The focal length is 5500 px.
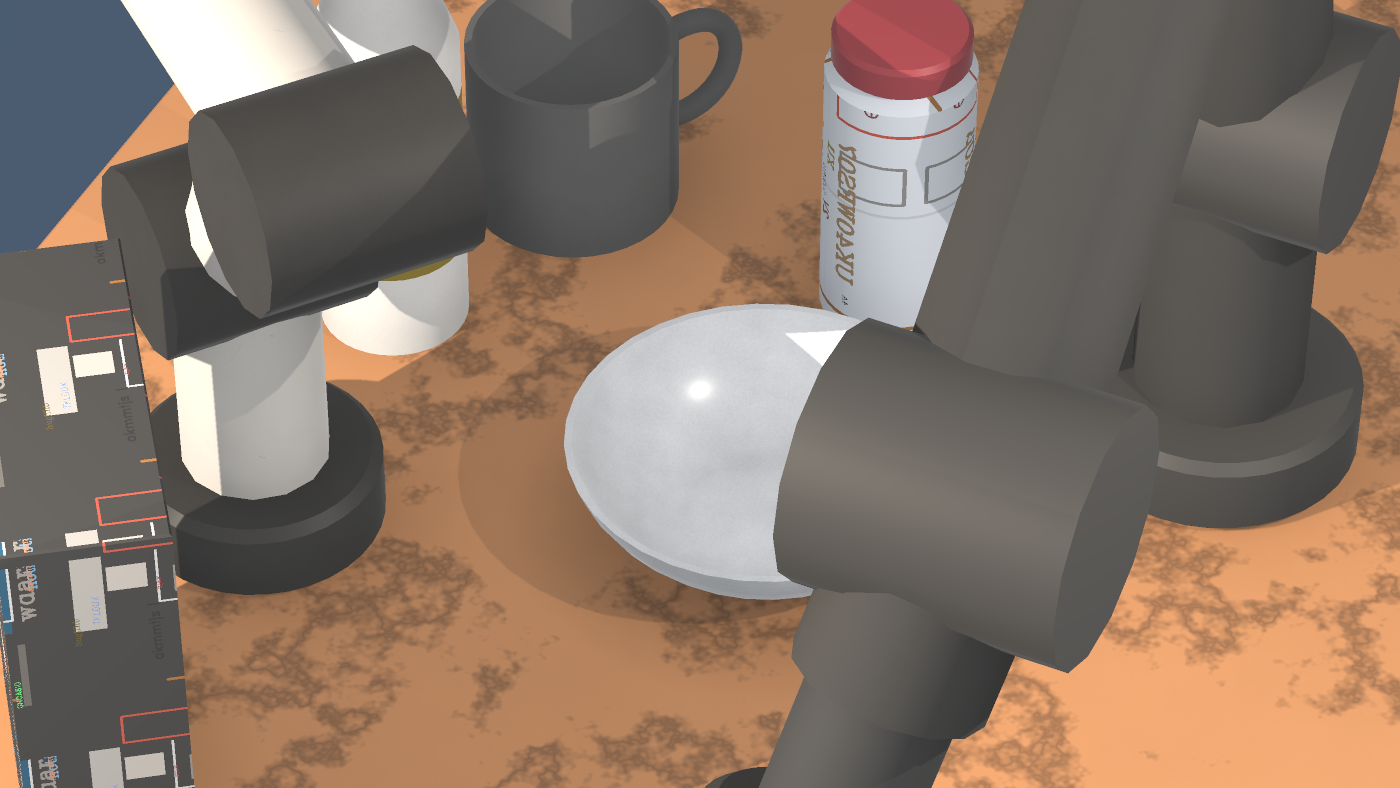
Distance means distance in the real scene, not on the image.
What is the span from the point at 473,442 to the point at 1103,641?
266 mm

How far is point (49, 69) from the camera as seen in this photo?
9.782 ft

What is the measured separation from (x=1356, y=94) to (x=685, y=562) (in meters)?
0.32

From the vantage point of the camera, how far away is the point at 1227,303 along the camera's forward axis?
6.820 ft

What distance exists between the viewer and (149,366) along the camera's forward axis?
7.212ft

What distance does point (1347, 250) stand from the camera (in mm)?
2251

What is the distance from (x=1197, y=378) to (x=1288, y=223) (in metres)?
0.10

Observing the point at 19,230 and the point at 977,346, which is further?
the point at 19,230

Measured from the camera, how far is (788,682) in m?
2.07

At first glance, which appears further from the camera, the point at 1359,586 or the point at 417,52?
the point at 1359,586

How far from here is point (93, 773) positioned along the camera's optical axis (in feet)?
6.21

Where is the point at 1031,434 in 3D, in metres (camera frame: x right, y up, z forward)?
(0.101, -0.012, 1.679)

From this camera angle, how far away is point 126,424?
186.3 centimetres

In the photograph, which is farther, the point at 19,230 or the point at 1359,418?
the point at 19,230

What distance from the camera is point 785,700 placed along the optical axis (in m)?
2.06

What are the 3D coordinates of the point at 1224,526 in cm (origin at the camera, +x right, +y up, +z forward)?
(20.3, -5.1, 212.6)

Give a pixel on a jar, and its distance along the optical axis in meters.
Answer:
(892, 151), 2.132 meters

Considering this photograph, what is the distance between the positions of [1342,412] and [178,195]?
18.27 inches
